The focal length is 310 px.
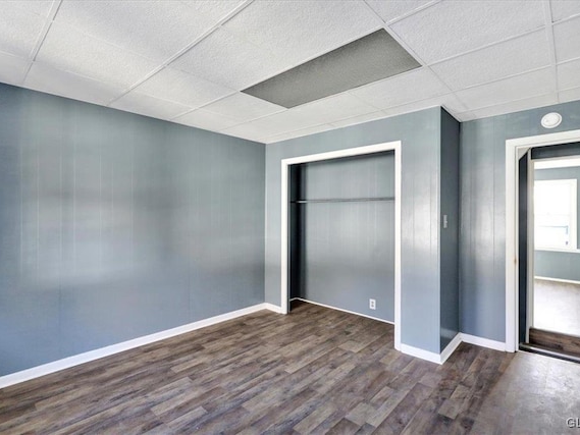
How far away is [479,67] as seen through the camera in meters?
2.33

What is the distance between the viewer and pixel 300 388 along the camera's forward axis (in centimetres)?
257

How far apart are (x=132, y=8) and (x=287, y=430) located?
8.97 ft

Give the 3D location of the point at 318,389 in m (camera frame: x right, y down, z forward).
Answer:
(0.23, 1.43, 2.56)

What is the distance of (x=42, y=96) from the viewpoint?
267 centimetres

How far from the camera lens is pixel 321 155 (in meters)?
4.09

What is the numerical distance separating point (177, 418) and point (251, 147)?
343cm

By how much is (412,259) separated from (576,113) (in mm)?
2005

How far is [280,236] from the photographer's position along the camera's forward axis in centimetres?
453

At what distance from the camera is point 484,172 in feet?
11.5

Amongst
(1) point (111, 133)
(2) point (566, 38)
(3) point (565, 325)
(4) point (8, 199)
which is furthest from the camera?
(3) point (565, 325)

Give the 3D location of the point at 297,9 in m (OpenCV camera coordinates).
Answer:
(0.04, -1.12, 1.66)

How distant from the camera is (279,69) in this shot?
91.5 inches

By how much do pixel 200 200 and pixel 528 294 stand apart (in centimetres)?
421

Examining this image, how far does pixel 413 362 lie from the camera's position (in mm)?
3100

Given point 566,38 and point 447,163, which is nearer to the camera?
point 566,38

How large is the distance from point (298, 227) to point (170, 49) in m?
3.54

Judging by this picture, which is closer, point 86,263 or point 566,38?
point 566,38

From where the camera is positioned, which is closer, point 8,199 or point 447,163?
point 8,199

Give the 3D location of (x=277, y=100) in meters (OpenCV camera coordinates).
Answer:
(-0.12, -1.13, 2.96)

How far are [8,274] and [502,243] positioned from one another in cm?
472

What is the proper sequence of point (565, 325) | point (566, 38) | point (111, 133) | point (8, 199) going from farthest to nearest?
point (565, 325) → point (111, 133) → point (8, 199) → point (566, 38)

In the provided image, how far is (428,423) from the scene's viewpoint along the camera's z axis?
2.18 m
